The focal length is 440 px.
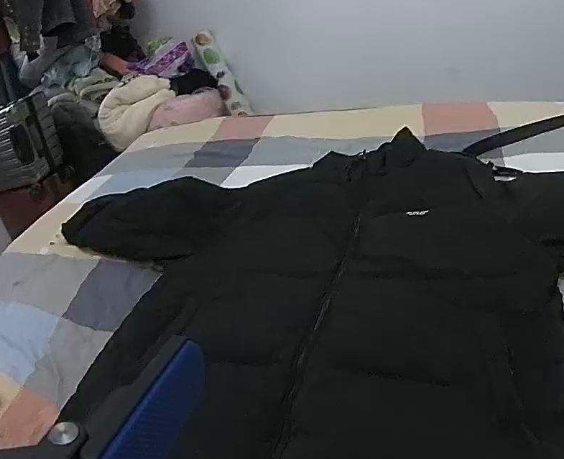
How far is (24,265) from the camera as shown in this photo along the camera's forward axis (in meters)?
0.937

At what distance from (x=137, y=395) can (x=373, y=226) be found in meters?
0.591

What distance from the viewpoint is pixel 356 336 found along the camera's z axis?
45.9 cm

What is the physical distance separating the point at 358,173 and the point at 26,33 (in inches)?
62.54

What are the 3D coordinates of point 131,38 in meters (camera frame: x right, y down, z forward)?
(-0.964, -1.113, 2.413)

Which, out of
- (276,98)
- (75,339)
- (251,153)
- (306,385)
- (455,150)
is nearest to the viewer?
(306,385)

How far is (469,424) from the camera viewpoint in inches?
12.95

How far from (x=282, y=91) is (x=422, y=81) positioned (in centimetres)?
75.1

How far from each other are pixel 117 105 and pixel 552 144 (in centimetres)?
204.0

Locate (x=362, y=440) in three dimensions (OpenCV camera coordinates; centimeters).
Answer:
(6.0, 18.0, 34.3)

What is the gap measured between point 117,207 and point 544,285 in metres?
0.781

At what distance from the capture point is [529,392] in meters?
0.345

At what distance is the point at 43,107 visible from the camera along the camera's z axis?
77.94 inches

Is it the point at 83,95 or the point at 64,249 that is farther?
the point at 83,95

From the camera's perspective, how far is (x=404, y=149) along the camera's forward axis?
0.773m

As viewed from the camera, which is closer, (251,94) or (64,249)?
(64,249)

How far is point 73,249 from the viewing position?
0.936 meters

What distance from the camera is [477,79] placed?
1879 millimetres

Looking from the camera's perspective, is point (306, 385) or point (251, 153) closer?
point (306, 385)

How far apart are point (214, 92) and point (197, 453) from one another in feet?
6.943

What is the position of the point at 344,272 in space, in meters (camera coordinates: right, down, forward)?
(0.082, 0.057, 0.582)

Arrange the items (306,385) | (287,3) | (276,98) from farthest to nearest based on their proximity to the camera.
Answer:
(276,98) > (287,3) > (306,385)

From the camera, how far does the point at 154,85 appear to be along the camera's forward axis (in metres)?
2.187
